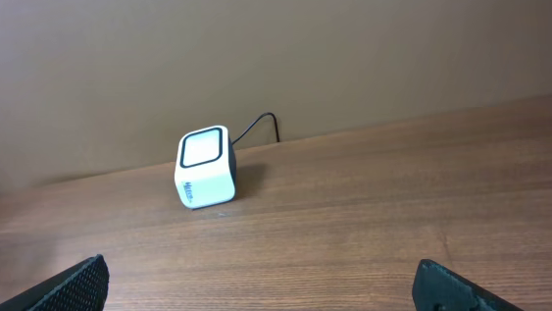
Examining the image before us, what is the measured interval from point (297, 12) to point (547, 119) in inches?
15.92

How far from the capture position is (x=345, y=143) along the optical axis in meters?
0.565

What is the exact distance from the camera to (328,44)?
0.546 metres

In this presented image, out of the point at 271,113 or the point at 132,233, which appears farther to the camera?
the point at 271,113

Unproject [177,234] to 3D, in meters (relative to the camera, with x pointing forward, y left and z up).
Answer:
(0.445, 0.139, -0.113)

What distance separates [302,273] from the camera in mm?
330

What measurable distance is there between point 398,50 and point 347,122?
14.9cm

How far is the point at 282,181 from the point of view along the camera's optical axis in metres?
0.504

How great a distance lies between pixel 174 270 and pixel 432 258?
0.941ft

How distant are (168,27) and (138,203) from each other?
32.2 centimetres

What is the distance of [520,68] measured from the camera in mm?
530

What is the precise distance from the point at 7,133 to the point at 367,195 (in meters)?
0.830

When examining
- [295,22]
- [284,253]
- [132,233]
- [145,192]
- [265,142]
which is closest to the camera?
[284,253]

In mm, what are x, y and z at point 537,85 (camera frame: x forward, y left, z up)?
(539, -429, 114)

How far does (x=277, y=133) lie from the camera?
639 mm

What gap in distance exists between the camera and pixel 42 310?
2.56 inches

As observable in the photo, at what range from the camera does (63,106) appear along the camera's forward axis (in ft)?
2.201

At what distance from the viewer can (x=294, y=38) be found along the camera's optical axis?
54.7cm

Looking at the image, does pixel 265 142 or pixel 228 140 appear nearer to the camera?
pixel 228 140

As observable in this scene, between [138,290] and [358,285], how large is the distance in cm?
24.9

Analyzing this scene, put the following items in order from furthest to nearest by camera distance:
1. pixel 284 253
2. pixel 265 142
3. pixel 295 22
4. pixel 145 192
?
pixel 265 142 → pixel 145 192 → pixel 295 22 → pixel 284 253

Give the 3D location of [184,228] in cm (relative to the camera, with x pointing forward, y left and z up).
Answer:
(45.6, 13.3, -10.6)
